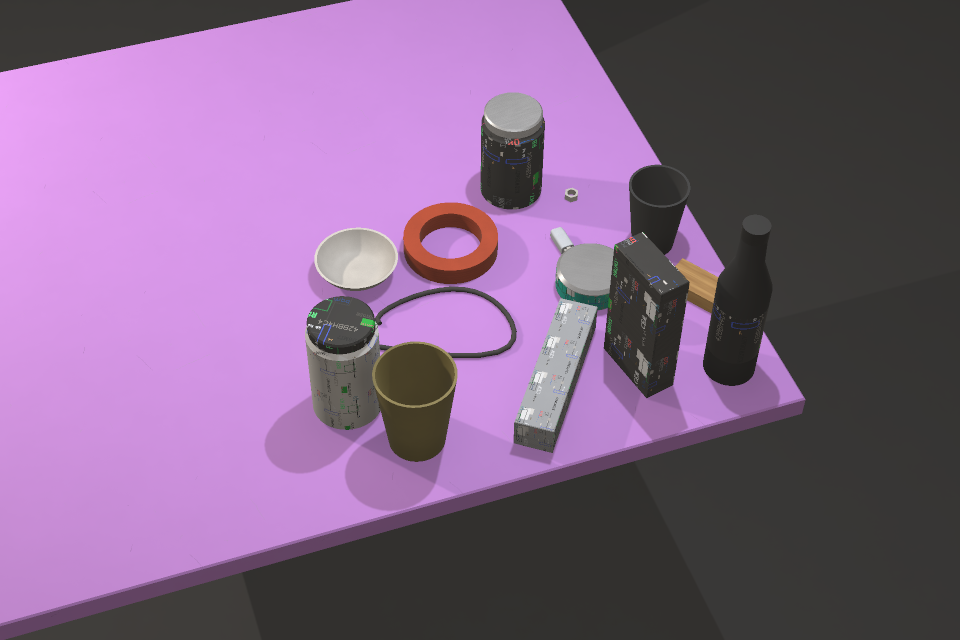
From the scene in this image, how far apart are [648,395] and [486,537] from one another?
2.892ft

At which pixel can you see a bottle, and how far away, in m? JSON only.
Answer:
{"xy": [740, 308], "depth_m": 1.712}

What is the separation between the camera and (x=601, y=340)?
1.854 m

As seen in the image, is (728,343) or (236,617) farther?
(236,617)

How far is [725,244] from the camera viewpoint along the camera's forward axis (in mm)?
3059

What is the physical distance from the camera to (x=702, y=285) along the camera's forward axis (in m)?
1.884

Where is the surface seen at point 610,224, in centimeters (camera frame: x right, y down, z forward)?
(16.3, -11.9, 198.0)

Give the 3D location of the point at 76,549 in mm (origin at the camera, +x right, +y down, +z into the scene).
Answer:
(-422, 240, 1659)

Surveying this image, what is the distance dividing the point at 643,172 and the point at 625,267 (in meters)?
0.234

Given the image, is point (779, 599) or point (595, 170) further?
point (779, 599)

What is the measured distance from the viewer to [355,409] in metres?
1.734

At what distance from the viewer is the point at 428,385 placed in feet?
5.705

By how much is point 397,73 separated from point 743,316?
0.683 metres

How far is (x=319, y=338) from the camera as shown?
166.2cm

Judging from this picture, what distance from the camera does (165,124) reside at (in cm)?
209.4

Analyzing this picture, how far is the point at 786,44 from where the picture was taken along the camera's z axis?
345.8 cm

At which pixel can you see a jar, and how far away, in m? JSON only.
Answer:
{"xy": [343, 362], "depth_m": 1.670}

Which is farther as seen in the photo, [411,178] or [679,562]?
[679,562]

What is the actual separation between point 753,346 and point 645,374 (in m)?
0.124
